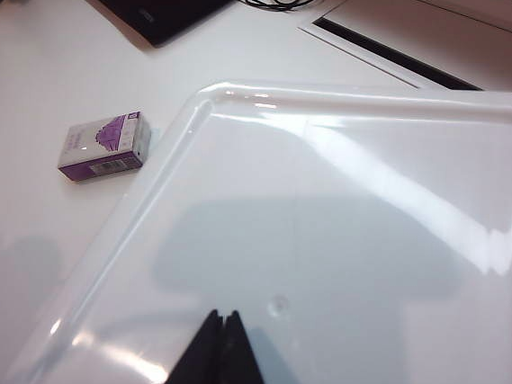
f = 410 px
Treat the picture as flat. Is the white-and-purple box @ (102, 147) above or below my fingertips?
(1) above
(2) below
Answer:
1
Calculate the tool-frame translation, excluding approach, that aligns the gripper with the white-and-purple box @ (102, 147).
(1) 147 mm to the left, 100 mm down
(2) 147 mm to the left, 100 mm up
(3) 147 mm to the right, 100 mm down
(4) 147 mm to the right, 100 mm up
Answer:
1
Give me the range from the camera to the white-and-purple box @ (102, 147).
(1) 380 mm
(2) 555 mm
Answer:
1
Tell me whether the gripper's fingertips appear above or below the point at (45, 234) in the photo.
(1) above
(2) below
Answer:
2
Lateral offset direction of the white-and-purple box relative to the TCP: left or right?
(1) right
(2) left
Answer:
2
